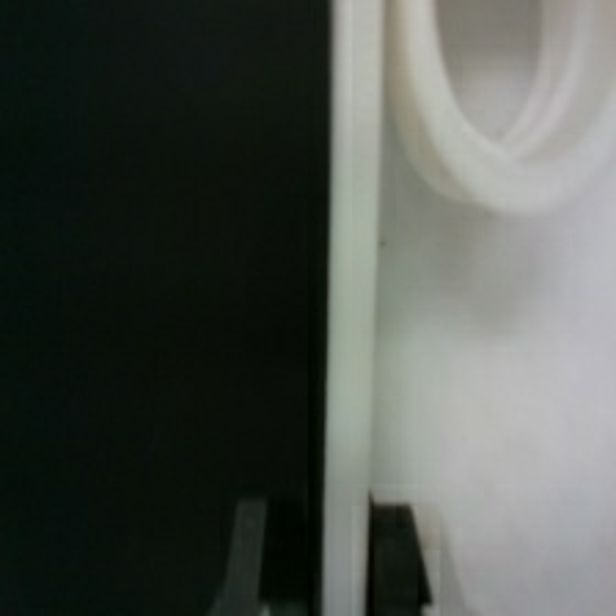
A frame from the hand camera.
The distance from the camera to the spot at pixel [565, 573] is 9.9 centimetres.
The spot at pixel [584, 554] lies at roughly 9.8 centimetres from the camera.
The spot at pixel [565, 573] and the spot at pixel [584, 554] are 0.5 centimetres apart.
